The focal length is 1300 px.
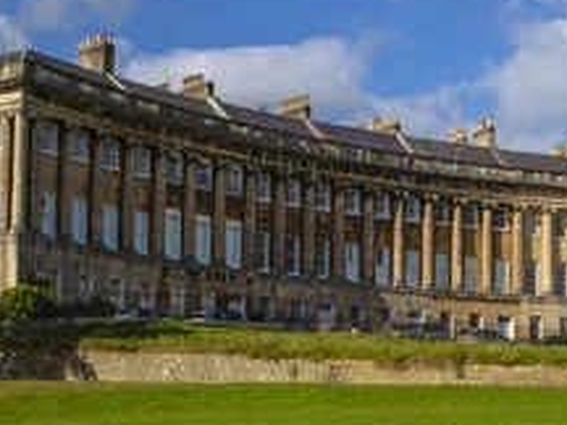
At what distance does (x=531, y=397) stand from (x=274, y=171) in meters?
40.5

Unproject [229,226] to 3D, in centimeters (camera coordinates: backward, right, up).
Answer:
(-6898, -283, -77)

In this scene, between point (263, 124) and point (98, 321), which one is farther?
point (263, 124)

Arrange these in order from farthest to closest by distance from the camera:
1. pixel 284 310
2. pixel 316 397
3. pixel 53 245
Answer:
1. pixel 284 310
2. pixel 53 245
3. pixel 316 397

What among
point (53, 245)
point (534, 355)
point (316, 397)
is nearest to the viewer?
point (316, 397)

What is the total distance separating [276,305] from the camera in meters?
70.0

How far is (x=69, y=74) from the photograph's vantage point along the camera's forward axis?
59.6 metres

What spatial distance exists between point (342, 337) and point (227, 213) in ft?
93.6

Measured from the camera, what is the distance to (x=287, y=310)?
2778 inches

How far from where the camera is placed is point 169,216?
6544 cm

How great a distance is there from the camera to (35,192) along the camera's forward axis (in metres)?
57.2

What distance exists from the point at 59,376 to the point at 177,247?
25357mm

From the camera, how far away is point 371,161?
75.9 m

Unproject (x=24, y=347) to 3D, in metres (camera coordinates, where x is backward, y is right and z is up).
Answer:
(-41.47, -8.17, -4.28)

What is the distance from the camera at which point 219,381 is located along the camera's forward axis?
39.1 meters

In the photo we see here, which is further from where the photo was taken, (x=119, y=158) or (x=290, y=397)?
(x=119, y=158)

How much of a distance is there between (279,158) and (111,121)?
1251 cm

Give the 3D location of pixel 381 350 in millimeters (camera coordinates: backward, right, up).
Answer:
(-39338, 2981, -4171)

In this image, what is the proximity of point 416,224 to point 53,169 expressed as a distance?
27.1 meters

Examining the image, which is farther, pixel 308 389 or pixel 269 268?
pixel 269 268

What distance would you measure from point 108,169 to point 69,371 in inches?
872

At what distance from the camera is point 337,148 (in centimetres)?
7470

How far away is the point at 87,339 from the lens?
4116 centimetres
